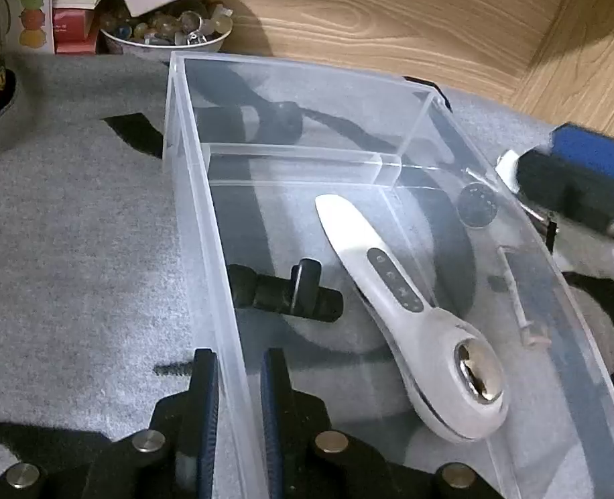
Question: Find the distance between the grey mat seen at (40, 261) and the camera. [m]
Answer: 0.169

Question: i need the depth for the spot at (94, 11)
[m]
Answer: 0.230

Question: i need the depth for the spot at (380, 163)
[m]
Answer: 0.272

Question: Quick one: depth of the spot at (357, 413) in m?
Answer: 0.176

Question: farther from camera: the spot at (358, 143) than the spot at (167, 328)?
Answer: Yes.

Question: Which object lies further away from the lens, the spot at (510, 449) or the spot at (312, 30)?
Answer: spot at (312, 30)

